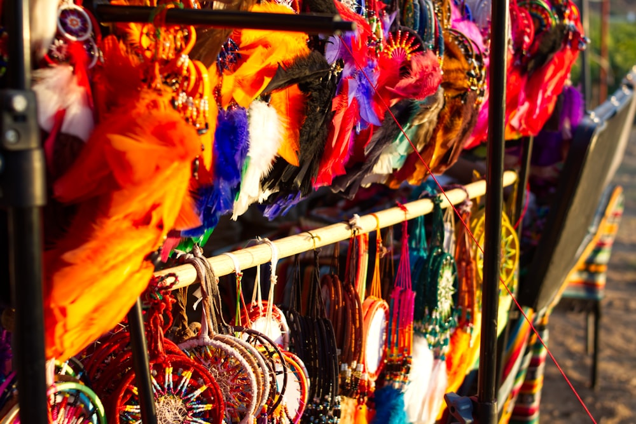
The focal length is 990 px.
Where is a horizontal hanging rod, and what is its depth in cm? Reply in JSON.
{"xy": [327, 234], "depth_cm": 163.3}
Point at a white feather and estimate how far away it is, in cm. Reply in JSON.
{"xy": [259, 152], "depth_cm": 135.6}
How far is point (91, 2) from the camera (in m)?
1.144
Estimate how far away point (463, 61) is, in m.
1.820
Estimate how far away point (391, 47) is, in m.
1.638
